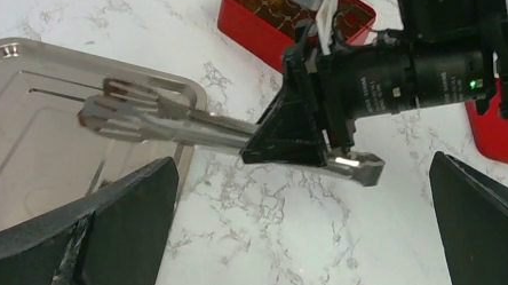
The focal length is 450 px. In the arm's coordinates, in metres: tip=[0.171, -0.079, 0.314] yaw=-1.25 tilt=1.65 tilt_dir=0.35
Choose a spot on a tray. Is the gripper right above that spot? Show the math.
Tray: pixel (16, 158)
Going straight down, the gripper lands: below the picture
Gap right in the picture ≈ -0.213 m
Gap up in the picture ≈ 0.184 m
Picture right, in the arm's axes = (cos(yaw), sin(yaw)) = (cos(-1.25), sin(-1.25)) = (0.315, -0.949)
Picture up, in the arm's axes = (-sin(yaw), cos(yaw)) = (0.949, 0.315)
Move = gap right · picture right + gap up · picture up = -0.213 · (0.315, -0.949) + 0.184 · (0.949, 0.315) = (0.108, 0.260) m
Target = tip + move = (0.171, -0.079) + (0.108, 0.260) = (0.279, 0.181) m
Distance to move = √(0.108² + 0.260²) = 0.282 m
Lined up (within 0.02 m)? 0.282 ≥ 0.02, so no
